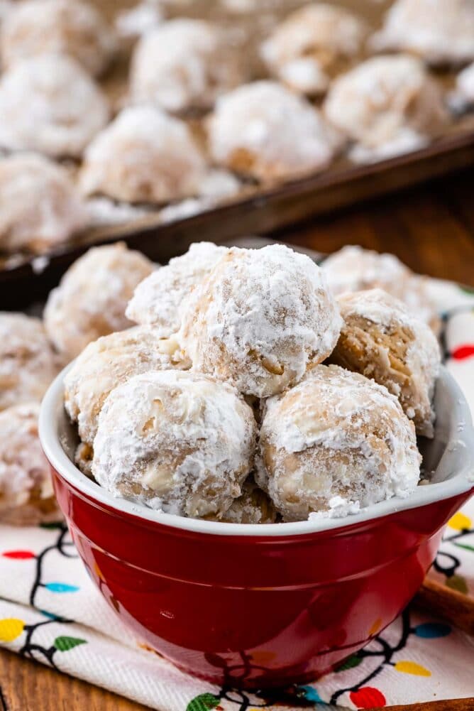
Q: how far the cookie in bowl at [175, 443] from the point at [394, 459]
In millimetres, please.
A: 52
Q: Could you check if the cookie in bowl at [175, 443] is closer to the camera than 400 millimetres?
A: Yes.
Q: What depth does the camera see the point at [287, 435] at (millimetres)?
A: 324
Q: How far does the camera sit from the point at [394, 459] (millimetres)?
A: 325
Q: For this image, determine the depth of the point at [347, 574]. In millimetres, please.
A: 332
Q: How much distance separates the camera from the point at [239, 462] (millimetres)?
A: 328
